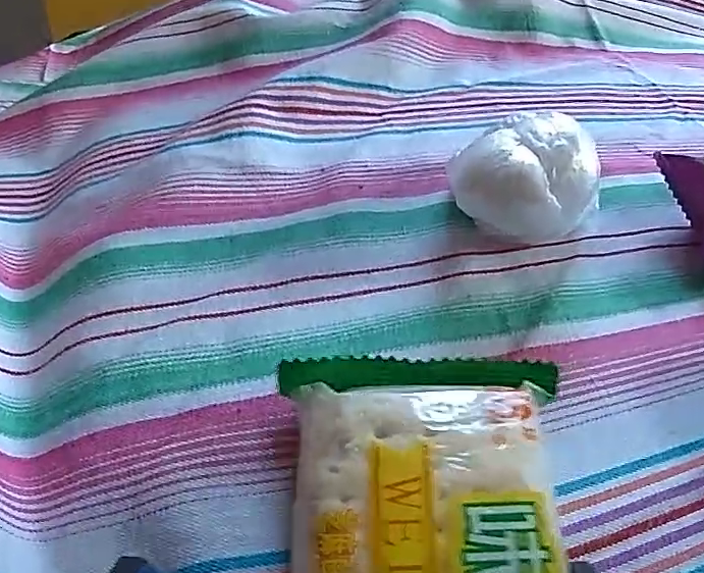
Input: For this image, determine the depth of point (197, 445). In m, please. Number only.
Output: 0.136
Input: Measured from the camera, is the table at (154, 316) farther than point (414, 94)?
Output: nope
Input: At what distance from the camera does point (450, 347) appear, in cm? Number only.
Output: 15.9
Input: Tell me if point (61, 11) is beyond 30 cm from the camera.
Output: yep
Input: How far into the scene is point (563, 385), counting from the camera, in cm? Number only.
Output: 15.1
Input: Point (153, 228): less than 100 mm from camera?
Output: nope
